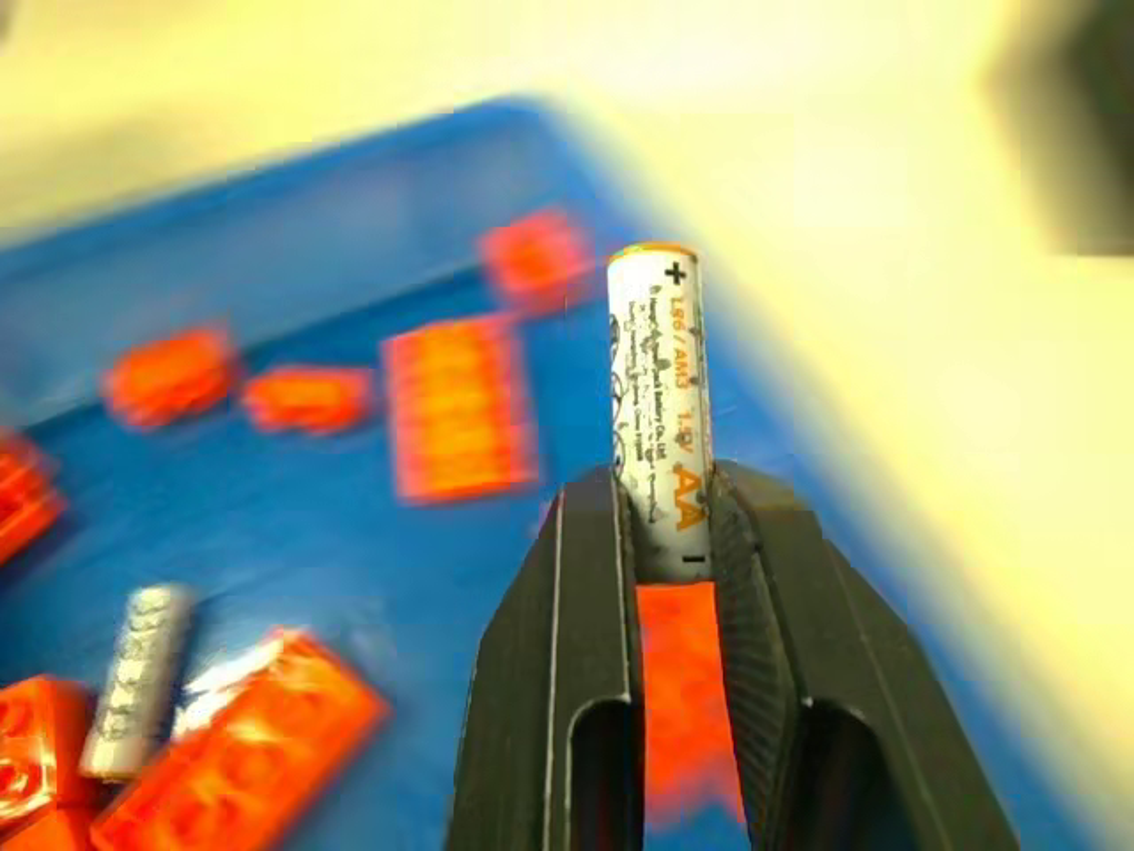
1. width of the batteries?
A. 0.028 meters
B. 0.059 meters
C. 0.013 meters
C
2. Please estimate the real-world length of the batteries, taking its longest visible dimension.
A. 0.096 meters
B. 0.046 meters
B
